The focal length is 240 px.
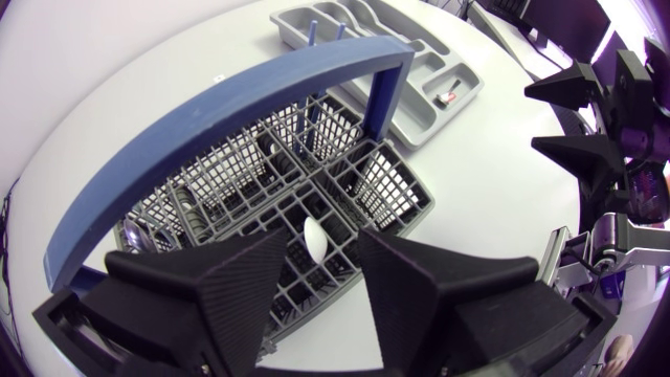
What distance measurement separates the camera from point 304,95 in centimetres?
7.3

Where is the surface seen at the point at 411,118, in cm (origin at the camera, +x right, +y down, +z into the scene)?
(13.7, -8.2, 35.1)

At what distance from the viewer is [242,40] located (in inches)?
16.45

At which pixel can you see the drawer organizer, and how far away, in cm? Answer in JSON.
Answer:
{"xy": [412, 115], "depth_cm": 35.3}

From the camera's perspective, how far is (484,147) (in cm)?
34.7

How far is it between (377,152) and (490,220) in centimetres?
25.1

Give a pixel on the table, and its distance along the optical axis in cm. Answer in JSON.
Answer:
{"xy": [137, 94], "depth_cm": 33.7}

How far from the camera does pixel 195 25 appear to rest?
450 mm

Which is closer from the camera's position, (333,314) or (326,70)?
(326,70)

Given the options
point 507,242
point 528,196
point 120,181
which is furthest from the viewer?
point 528,196

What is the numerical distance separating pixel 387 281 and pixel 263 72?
0.254ft

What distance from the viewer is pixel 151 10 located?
1.109 ft

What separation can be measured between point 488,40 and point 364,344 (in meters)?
0.898

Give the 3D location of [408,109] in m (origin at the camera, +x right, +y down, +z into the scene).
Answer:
(0.134, -0.098, 0.355)

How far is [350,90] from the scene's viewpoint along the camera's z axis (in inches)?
13.49

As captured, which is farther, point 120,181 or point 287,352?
point 287,352

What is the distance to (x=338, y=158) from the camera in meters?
0.168

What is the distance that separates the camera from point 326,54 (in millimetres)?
76

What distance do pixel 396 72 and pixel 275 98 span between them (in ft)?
0.244
